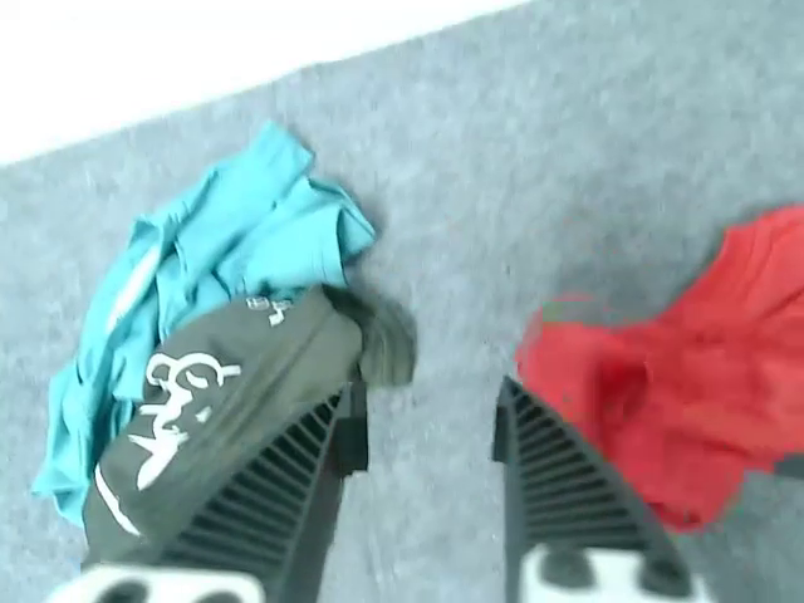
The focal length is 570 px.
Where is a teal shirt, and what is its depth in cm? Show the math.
Pixel: (264, 229)
Opposite edges: (48, 427), (319, 182)
Span in the image = √((319 − 48)² + (427 − 182)²) = 365 px
Actual span ≈ 23.0 cm
Depth = focal length × actual span ÷ span in the image = 570 × 23.0 ÷ 365 = 35.9 cm
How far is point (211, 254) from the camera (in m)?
0.363
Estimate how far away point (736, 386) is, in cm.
29.6
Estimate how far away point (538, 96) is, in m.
0.389
